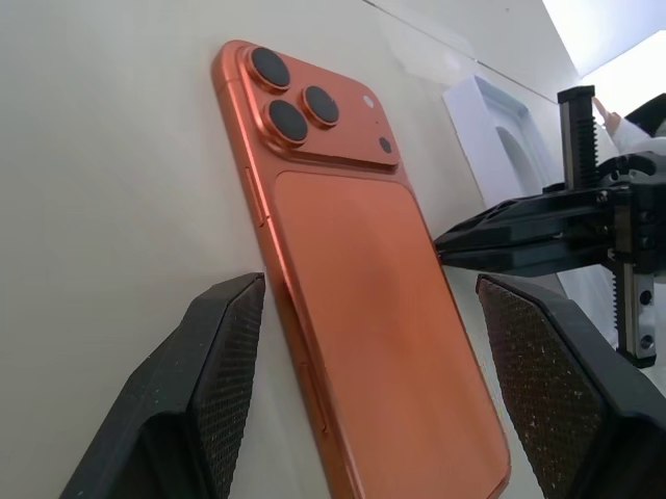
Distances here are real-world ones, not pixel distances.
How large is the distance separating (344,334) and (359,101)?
9.9 cm

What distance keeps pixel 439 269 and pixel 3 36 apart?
149 millimetres

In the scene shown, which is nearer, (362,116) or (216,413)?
(216,413)

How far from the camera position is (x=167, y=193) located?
103 millimetres

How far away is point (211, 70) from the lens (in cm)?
12.8

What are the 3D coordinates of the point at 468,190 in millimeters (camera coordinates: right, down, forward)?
(77, -34, 233)

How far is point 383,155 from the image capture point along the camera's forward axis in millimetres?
162

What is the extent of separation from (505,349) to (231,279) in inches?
2.61

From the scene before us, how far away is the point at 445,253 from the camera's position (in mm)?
174

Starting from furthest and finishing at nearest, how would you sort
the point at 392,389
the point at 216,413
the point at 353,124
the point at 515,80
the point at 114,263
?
the point at 515,80, the point at 353,124, the point at 392,389, the point at 114,263, the point at 216,413

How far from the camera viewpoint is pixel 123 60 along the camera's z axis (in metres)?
0.108

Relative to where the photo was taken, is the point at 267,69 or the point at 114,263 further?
the point at 267,69

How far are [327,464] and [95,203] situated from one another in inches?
3.28

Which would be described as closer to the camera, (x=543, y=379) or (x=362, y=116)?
(x=543, y=379)

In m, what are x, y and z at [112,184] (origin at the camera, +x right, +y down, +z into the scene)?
(-0.051, -0.015, 0.094)

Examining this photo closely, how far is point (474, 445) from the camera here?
5.37 inches

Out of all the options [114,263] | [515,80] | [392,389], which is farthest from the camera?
[515,80]

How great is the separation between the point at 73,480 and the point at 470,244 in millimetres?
150

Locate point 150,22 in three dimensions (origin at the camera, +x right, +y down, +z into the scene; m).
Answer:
(-0.054, -0.067, 0.118)

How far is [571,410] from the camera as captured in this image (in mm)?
63

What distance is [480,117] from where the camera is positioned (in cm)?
24.0

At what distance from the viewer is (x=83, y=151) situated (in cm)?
9.2

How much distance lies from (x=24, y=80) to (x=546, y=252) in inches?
7.04
